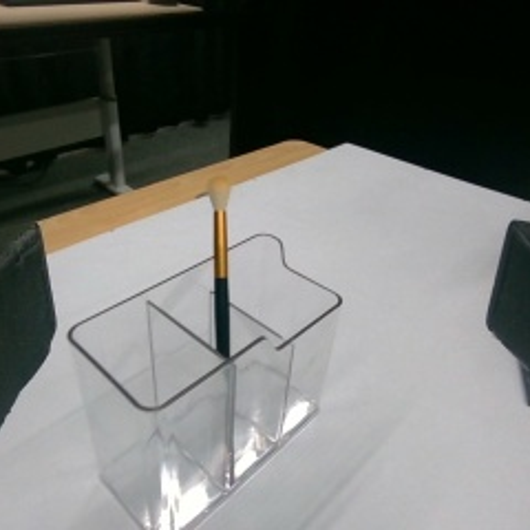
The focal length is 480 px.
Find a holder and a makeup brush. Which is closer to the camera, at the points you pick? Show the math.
Holder: pixel (195, 414), depth: about 19.1 cm
Makeup brush: pixel (219, 186), depth: about 25.0 cm
Compare the depths: 19.1 < 25.0
Closer to the camera: holder
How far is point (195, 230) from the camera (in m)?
0.483
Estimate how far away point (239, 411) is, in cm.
21.8
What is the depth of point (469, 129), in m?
0.974
